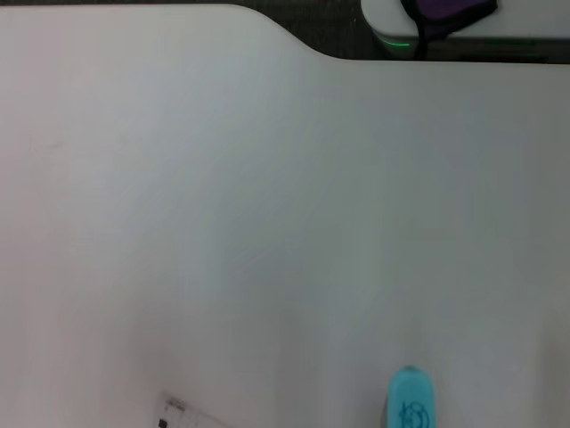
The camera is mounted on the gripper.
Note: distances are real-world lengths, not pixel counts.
Now find how far the spot at pixel <247, 325> is from the spot at pixel <383, 160>. Tell me briefly.
Answer:
Roughly 112mm.
Which is more close to camera, the spot at pixel <526, 114> or the spot at pixel <280, 335>? Tell me briefly.
Answer:
The spot at pixel <526, 114> is closer.
Camera-to-scissors at <408, 399> range? Tell me briefly.
Answer:
Maybe 258mm.
How far from the camera would you say the spot at pixel <247, 325> is? Tell me briefly.
Answer:
Close to 289mm.
How far off is the spot at pixel <383, 160> from whoever took this picture? Tell me briefly.
Answer:
Depth: 256mm.
Is the spot at pixel <495, 181> further back in the scene than the spot at pixel <185, 97>?
Answer:
No.
Please report the distance between the lens and the spot at pixel <173, 37>. Tell me briefly.
Answer:
About 277mm from the camera.
